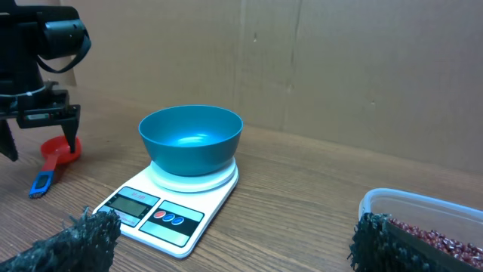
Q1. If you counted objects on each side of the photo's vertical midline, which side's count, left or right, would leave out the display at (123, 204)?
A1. Right

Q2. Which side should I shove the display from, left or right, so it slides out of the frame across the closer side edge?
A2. Right

